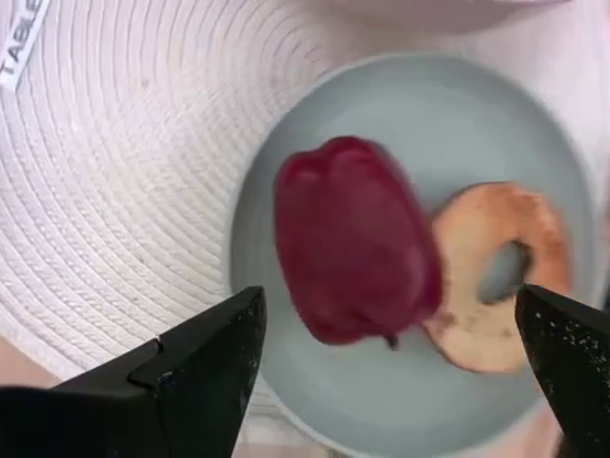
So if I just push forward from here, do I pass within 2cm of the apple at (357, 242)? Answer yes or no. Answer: Yes.
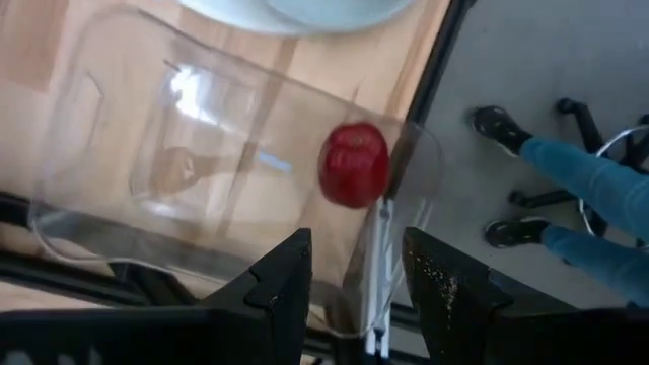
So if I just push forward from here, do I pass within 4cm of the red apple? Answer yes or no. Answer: Yes.
